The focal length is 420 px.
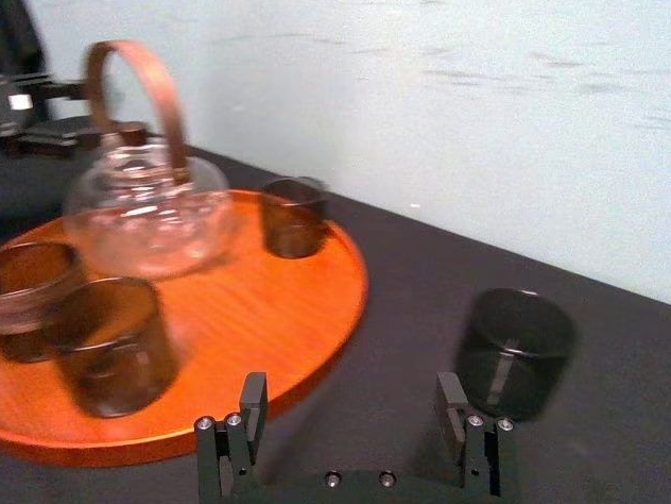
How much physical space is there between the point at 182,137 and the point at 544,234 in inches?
14.21

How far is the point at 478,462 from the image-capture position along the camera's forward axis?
0.140m

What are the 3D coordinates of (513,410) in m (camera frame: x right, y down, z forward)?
(0.113, 0.101, 0.262)

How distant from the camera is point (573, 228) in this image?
1.362 ft

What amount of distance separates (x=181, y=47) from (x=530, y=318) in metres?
0.625

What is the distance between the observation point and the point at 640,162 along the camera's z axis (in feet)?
1.184

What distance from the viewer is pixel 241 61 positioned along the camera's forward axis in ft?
1.909

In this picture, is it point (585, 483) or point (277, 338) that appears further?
point (277, 338)

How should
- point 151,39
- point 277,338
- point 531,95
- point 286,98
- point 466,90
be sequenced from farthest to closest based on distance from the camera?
point 151,39 → point 286,98 → point 466,90 → point 531,95 → point 277,338

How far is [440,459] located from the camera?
0.791ft

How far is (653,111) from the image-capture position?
34.2cm

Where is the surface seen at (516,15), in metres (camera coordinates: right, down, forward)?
(0.161, -0.210, 0.371)

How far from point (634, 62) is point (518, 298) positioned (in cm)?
22.1

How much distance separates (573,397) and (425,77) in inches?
13.08

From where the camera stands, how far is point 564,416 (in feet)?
0.888

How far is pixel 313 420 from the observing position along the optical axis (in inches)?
10.26

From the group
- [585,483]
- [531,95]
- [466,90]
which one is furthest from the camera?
[466,90]

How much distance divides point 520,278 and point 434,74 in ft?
0.739

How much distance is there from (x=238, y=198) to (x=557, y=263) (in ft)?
1.200

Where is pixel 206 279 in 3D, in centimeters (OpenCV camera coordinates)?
(-11.7, 2.5, 37.9)

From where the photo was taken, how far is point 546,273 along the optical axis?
1.365 feet

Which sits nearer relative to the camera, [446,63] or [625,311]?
[625,311]
